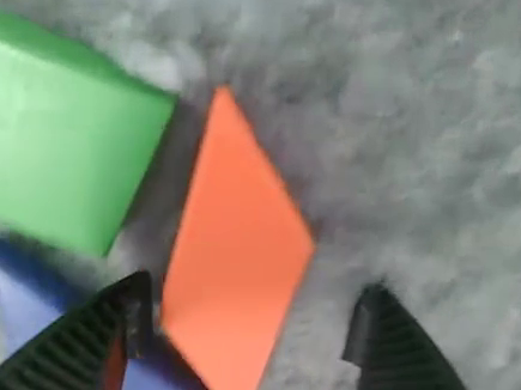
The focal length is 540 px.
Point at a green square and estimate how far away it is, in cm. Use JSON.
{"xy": [50, 133], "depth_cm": 8.9}
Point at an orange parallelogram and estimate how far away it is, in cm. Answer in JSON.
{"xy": [244, 247], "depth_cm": 9.7}
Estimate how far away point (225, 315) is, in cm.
10.5
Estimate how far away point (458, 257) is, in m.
0.110
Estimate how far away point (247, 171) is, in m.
0.091
